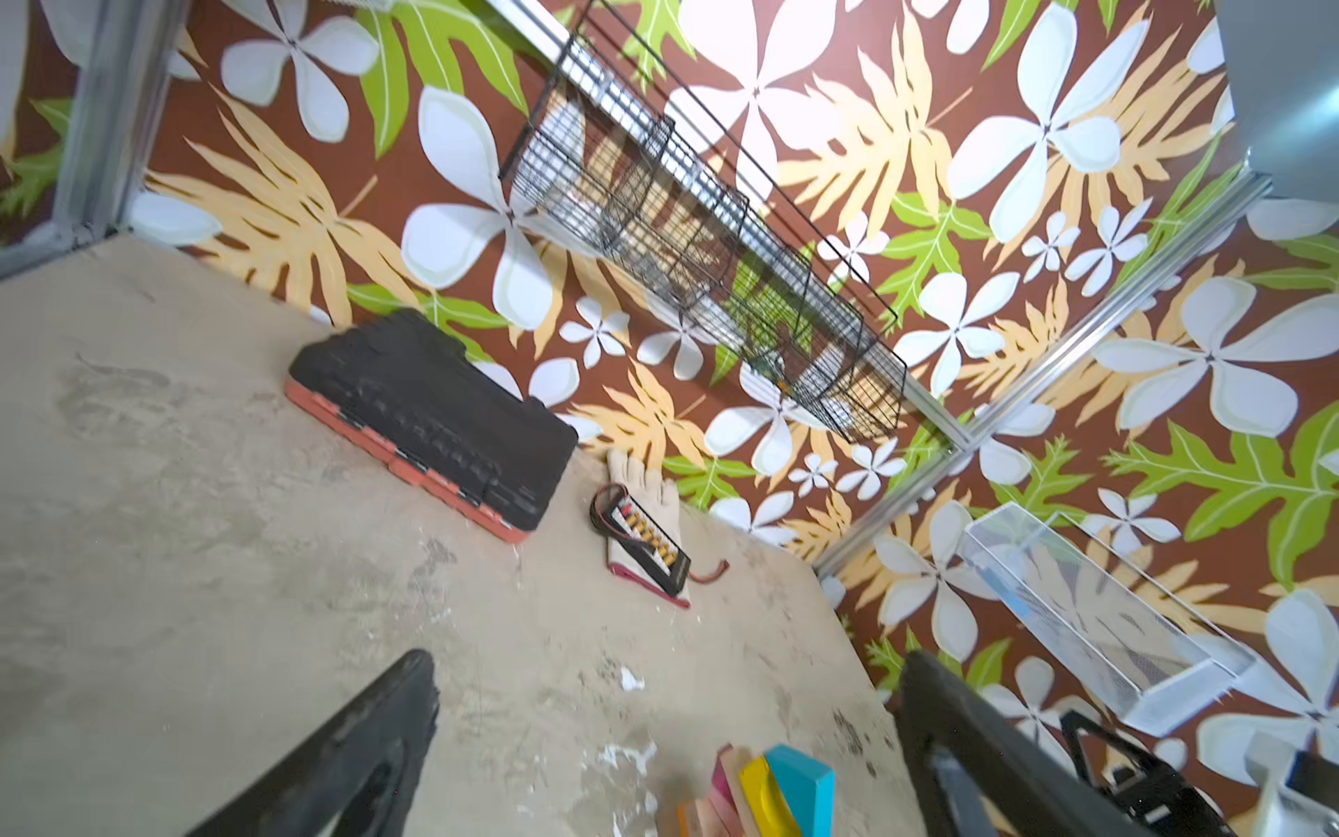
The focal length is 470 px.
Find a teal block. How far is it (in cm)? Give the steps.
Pixel: (806, 780)
Edges: (785, 800), (834, 776)
Size in the image = √((834 − 785)² + (800 − 776)²) = 55 px
True size ≈ 3.6 cm
Depth = focal length × true size ÷ size in the image = 470 × 3.6 ÷ 55 = 30.8 cm
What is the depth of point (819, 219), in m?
0.629
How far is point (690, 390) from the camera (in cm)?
75.0
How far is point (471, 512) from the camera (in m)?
0.476
